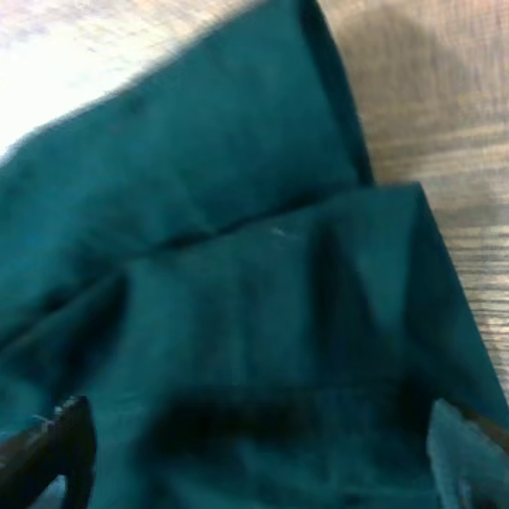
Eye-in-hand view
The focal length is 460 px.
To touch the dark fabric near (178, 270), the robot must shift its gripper 30 mm left, 5 mm up and 59 mm forward.
